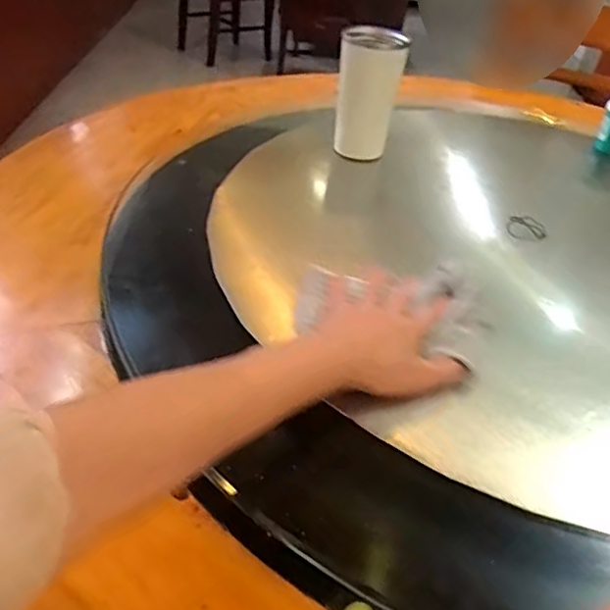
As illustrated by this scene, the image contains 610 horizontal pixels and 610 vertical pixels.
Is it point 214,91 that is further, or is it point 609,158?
point 214,91

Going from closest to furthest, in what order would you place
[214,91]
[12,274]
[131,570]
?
1. [131,570]
2. [12,274]
3. [214,91]

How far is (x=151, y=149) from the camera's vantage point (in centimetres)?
86.8

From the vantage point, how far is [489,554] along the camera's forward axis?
407mm

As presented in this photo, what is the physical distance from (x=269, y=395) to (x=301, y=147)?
1.822ft

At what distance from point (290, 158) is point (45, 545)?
68.8 centimetres

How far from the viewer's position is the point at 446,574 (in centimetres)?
40.5

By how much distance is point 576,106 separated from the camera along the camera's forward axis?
1.274 m

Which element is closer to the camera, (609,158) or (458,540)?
(458,540)

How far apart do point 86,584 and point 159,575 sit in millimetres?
44

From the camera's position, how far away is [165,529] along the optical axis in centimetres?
41.0

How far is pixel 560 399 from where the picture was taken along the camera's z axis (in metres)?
0.510

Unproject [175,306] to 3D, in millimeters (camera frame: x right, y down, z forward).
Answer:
(-130, 1, 597)

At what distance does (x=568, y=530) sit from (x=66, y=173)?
712 mm

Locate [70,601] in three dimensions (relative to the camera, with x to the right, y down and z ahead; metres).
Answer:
(-0.145, 0.183, 0.366)

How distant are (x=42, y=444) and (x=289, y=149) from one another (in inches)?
25.55

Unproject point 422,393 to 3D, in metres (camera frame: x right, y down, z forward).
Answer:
(0.094, 0.071, 0.478)

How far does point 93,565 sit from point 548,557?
30.1 centimetres

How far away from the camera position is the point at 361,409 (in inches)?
18.55

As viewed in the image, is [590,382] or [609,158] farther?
[609,158]

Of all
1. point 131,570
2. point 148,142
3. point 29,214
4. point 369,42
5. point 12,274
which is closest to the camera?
point 131,570

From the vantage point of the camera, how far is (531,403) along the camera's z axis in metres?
0.499

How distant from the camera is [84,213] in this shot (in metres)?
0.719
